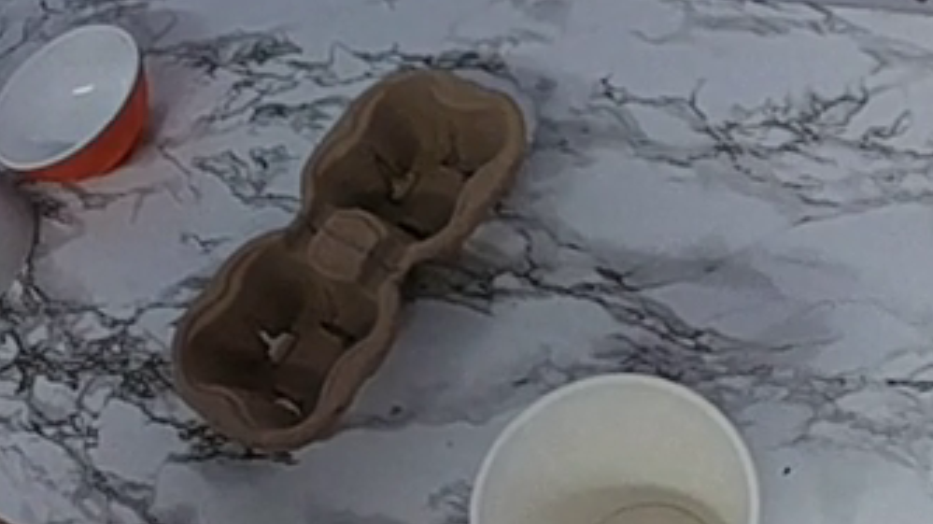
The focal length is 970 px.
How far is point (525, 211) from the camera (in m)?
0.50
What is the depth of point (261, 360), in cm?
47.8
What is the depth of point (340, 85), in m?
0.60
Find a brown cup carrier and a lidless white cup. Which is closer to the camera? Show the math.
Brown cup carrier: pixel (289, 329), depth ≈ 48.7 cm
Lidless white cup: pixel (620, 491), depth ≈ 35.7 cm
Comparison: 35.7 < 48.7
Closer to the camera: lidless white cup
